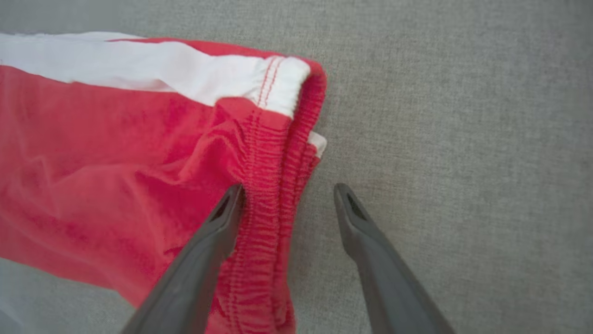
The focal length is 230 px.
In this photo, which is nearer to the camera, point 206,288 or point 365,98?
point 206,288

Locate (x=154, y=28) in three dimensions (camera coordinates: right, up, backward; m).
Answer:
(-0.095, 0.093, -0.149)

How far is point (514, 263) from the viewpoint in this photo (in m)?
0.089

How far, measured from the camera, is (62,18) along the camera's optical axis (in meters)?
0.182

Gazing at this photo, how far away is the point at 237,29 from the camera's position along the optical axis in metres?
0.133

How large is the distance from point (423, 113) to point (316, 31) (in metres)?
0.070

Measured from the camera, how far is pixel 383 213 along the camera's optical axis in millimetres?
101

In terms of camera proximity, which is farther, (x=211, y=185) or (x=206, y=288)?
(x=211, y=185)

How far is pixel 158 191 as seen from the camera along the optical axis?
0.371 feet

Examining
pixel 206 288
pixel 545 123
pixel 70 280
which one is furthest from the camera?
pixel 70 280

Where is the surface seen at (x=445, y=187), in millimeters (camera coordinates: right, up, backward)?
(65, -9, -97)

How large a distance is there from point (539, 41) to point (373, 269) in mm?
131

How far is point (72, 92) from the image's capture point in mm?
142

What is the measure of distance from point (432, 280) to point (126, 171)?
0.157m

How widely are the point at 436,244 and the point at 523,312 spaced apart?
1.74 inches

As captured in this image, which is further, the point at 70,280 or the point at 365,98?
the point at 70,280

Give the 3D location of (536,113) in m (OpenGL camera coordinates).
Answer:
(0.105, 0.023, -0.094)

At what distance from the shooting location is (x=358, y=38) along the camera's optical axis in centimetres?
11.6

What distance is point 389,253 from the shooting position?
0.221 ft

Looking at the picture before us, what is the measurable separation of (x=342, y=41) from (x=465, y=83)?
6.2cm

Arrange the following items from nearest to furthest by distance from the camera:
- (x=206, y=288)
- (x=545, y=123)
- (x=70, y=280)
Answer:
(x=206, y=288), (x=545, y=123), (x=70, y=280)

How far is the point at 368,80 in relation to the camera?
111mm

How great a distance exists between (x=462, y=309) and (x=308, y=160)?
0.091 m
